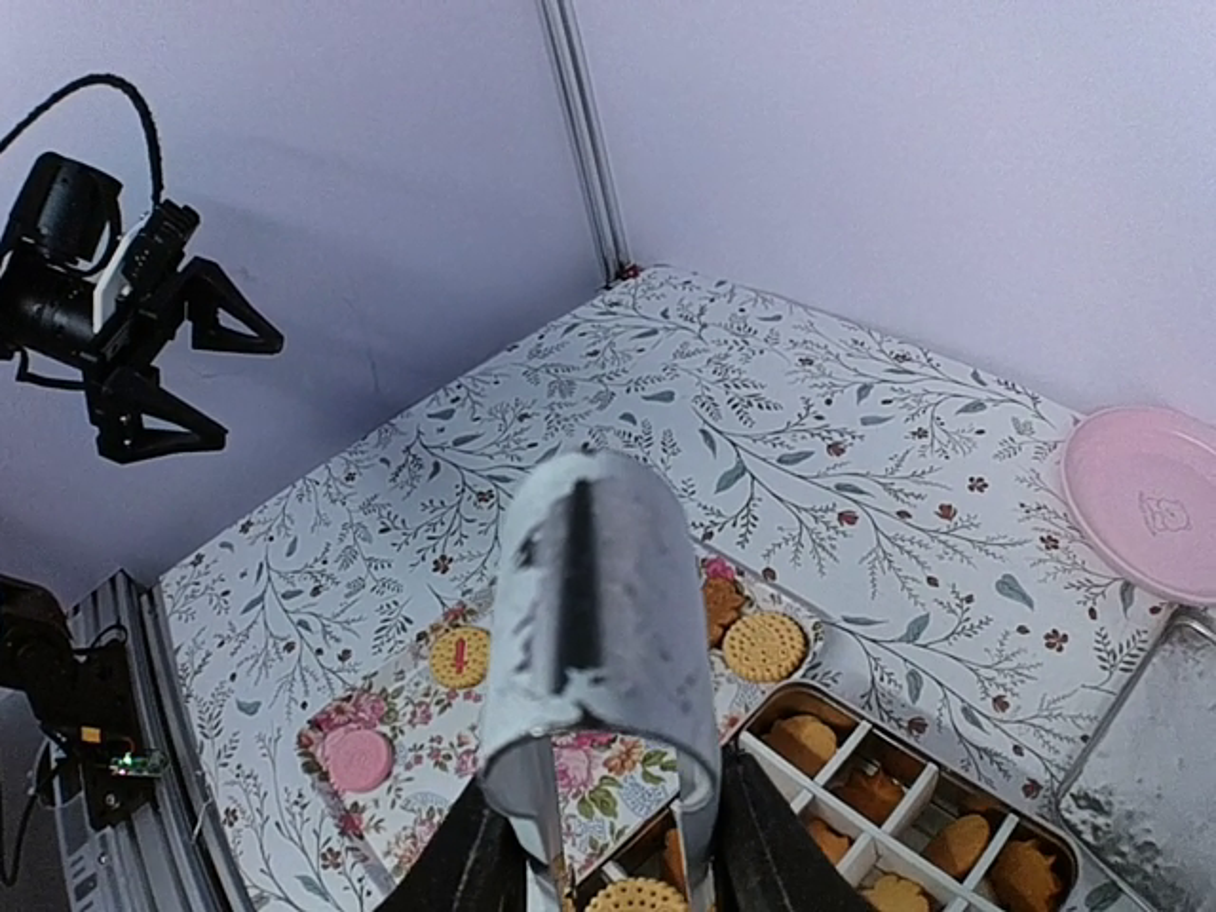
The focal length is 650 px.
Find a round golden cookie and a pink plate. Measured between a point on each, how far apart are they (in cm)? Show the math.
Round golden cookie: at (766, 645), depth ≈ 36.2 cm
Pink plate: at (1137, 464), depth ≈ 39.0 cm
Offset across the image ≈ 33.6 cm
Depth offset = 39.0 - 36.2 = 2.8 cm
Straight-line distance = √(offset across the image² + depth offset²) = √(33.6² + 2.8²) = 33.7 cm
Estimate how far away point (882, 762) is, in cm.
28.5
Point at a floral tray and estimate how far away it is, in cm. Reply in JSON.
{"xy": [614, 778], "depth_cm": 32.9}
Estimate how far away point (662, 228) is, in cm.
77.6
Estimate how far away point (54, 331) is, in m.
0.29
